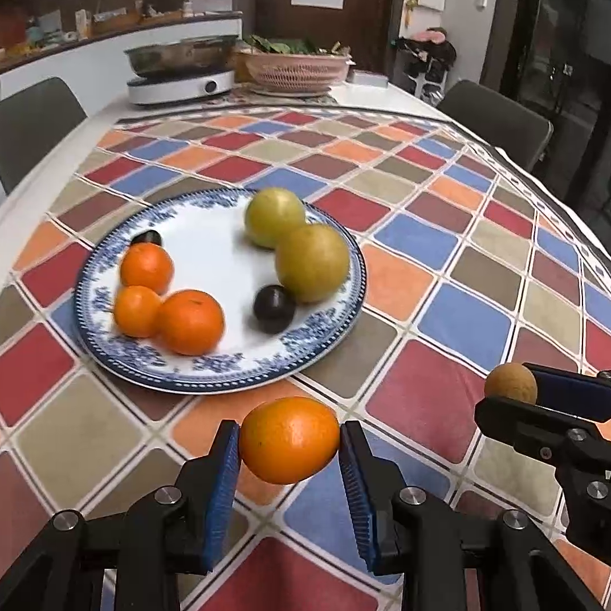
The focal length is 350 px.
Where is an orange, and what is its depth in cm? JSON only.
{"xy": [288, 436], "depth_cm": 10.9}
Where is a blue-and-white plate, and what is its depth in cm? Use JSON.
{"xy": [200, 225], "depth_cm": 29.1}
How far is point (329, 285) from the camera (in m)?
0.22
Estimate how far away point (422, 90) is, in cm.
160.9
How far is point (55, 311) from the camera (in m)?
0.23
